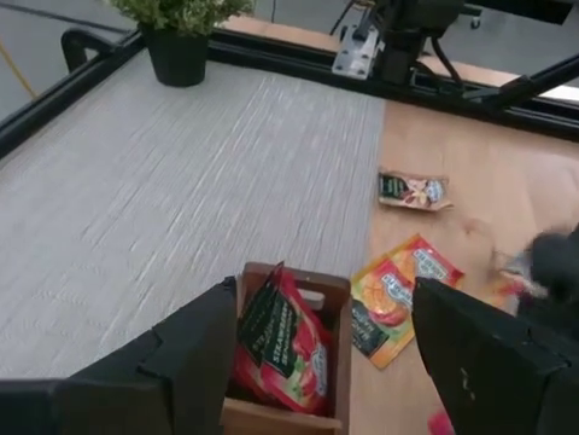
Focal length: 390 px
Query: Locate an orange sachet and estimate the distance from the camera (centimeters).
Result: x=397, y=296, 31.4 cm
Query: I'd like the distance from the camera to the red sachet at x=282, y=344. Tell me briefly.
Result: About 21.1 cm from the camera.
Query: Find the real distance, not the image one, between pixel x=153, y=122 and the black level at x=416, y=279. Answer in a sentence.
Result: I don't see the black level anywhere in the frame.
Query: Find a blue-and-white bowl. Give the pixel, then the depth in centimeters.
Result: I can't find the blue-and-white bowl in this picture.
